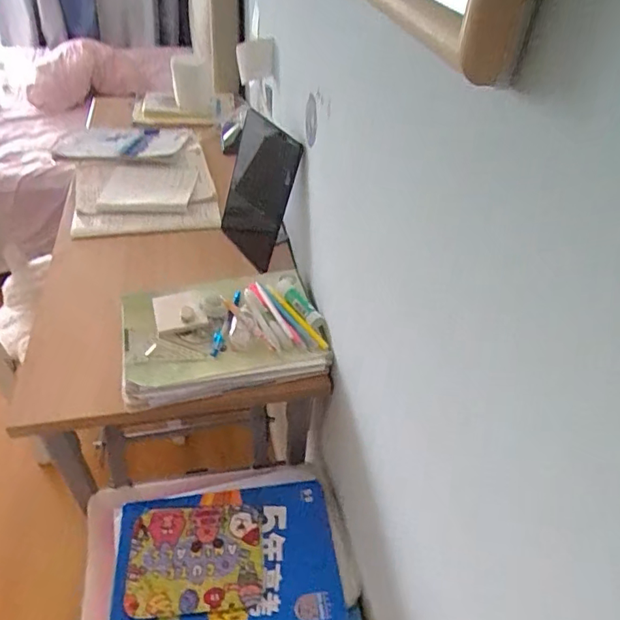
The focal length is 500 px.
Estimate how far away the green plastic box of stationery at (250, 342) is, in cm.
79.0
